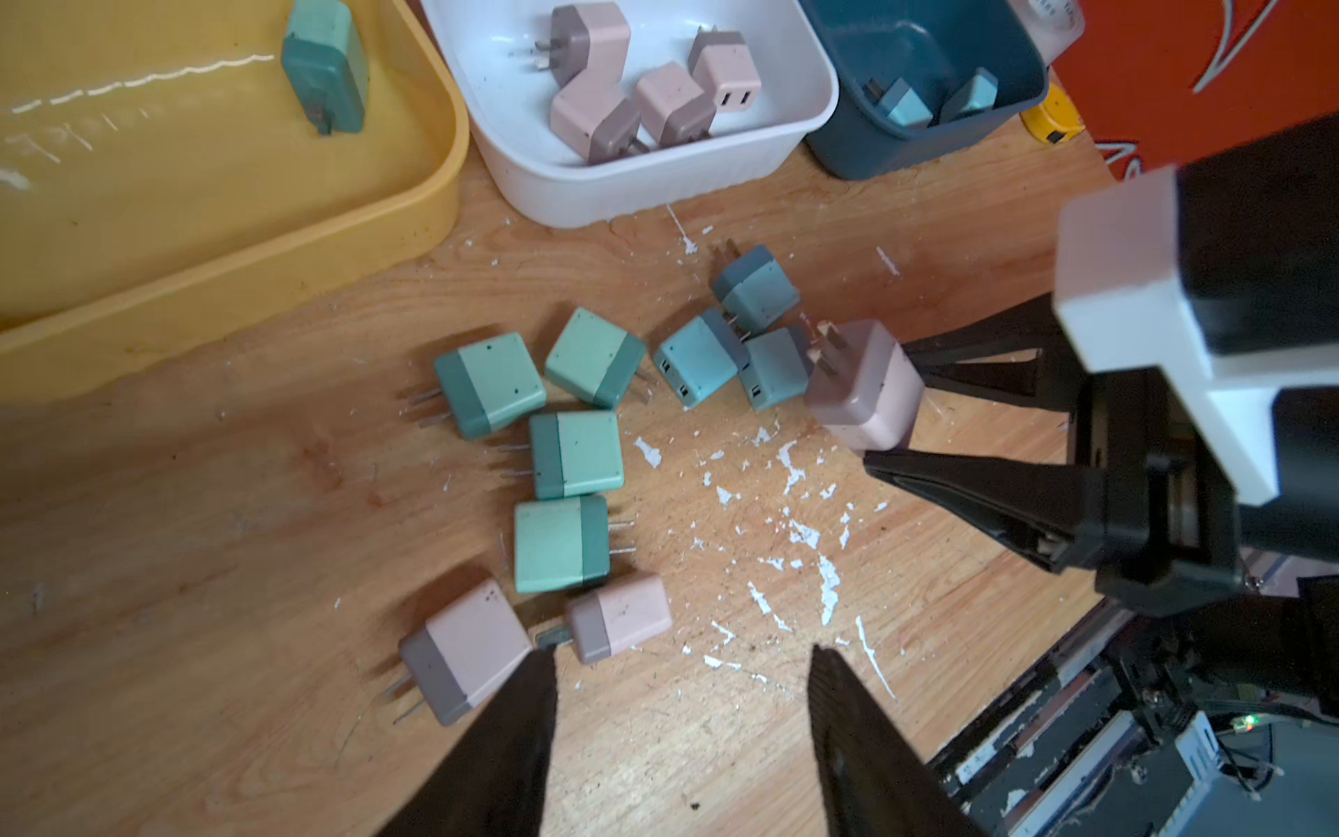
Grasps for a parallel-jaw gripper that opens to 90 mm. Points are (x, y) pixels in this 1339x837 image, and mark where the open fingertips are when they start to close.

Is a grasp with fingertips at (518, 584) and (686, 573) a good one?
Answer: No

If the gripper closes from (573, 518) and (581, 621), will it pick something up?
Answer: No

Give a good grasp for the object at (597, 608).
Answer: [[589, 561], [612, 666]]

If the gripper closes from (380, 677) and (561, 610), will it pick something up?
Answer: No

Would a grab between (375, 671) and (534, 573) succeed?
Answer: No

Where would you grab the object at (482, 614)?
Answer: [[474, 744], [478, 548]]

